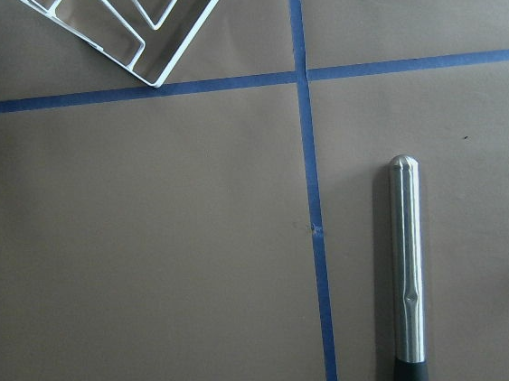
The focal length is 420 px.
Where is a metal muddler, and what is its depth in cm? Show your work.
Pixel: (410, 356)
Edge pixels: (393, 268), (422, 267)
Apparent size = sqrt((422 - 393)^2 + (268 - 267)^2) = 29 px
Actual size ≈ 2.3 cm
Depth = focal length * actual size / apparent size = 420 * 2.3 / 29 = 33.3 cm
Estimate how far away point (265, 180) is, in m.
0.360
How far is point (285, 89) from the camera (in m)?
0.356
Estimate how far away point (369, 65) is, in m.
0.357
